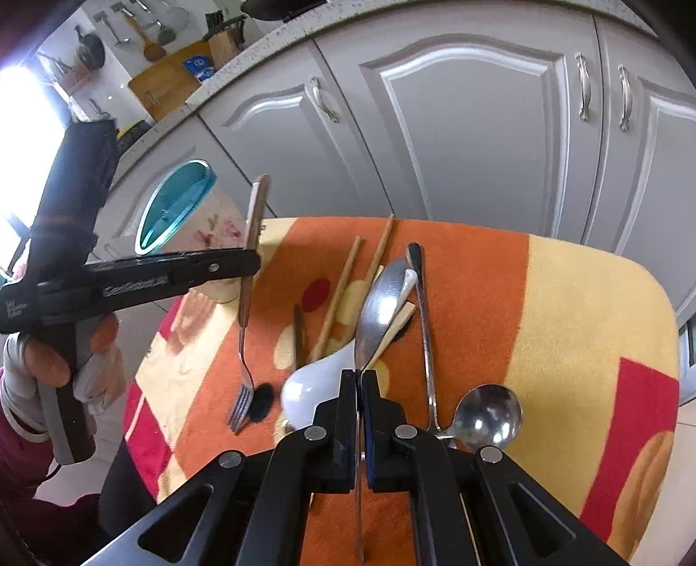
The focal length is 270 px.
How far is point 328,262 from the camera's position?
26.5 cm

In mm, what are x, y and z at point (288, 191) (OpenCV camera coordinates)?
(-173, -273, 759)

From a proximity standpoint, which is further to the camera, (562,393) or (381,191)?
(381,191)

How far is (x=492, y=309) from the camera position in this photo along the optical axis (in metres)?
0.170

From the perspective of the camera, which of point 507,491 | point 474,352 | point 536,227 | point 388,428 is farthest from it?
point 536,227

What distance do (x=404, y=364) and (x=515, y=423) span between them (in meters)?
0.085

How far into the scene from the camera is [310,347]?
0.702 ft

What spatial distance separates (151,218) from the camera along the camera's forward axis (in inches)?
10.43

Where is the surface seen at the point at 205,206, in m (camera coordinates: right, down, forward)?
(-0.132, -0.074, 0.223)

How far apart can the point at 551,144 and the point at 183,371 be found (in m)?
0.610

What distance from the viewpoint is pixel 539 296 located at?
6.27 inches

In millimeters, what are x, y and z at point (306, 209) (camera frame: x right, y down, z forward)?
(-124, -225, 804)

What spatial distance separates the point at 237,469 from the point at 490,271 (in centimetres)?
20.1

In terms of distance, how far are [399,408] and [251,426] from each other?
15.7cm

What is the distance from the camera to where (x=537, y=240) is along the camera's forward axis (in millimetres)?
184

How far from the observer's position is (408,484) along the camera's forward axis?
0.060 m

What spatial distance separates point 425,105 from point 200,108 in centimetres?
59.4

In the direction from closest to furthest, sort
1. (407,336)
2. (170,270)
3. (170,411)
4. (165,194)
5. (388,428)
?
(388,428) < (170,270) < (407,336) < (170,411) < (165,194)

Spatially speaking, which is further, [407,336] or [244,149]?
[244,149]

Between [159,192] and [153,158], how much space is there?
43.2 cm

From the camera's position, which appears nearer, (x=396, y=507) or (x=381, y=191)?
(x=396, y=507)

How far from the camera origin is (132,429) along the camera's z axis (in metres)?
0.248

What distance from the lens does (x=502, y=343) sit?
0.506ft
